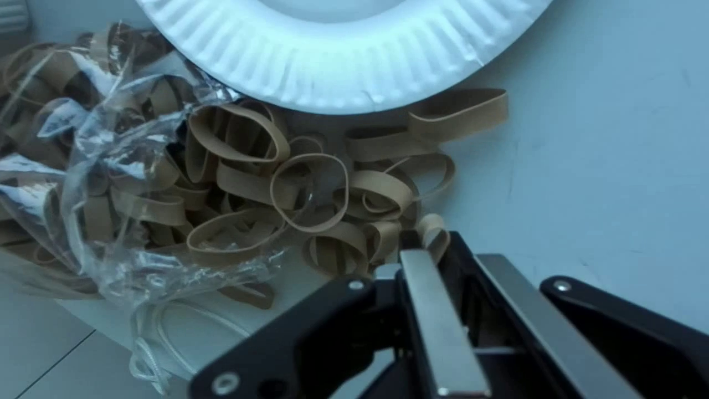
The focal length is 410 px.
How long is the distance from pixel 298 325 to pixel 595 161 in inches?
7.13

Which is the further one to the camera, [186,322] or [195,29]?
[186,322]

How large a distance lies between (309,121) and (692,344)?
198 mm

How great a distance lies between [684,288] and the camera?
222mm

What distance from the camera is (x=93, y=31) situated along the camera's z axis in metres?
0.262

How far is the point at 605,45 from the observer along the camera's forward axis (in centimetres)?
18.2

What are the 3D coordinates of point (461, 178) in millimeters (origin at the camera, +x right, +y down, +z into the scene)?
(60, -14, 233)

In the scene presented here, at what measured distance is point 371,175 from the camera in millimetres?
220

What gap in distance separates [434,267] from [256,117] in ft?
0.424

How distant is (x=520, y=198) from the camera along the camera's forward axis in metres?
0.228

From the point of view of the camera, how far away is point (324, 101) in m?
0.219

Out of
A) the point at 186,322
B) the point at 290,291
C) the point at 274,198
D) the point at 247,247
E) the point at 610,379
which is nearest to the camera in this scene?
the point at 610,379

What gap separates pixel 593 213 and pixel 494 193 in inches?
2.03

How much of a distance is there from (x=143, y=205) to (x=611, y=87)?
256 millimetres

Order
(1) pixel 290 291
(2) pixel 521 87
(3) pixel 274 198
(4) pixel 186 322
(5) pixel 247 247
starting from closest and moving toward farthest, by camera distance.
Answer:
(2) pixel 521 87 < (3) pixel 274 198 < (5) pixel 247 247 < (1) pixel 290 291 < (4) pixel 186 322

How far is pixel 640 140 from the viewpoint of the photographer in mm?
196

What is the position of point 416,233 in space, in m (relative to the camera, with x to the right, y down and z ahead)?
(0.025, 0.013, 0.168)

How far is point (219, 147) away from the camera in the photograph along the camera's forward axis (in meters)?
0.217

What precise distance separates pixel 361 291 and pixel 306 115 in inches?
5.97

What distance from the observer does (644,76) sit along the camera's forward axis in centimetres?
18.3

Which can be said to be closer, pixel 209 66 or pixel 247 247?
pixel 209 66

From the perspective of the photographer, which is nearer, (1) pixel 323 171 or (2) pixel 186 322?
(1) pixel 323 171

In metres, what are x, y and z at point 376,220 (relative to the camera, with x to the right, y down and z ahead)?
(0.012, 0.011, 0.239)
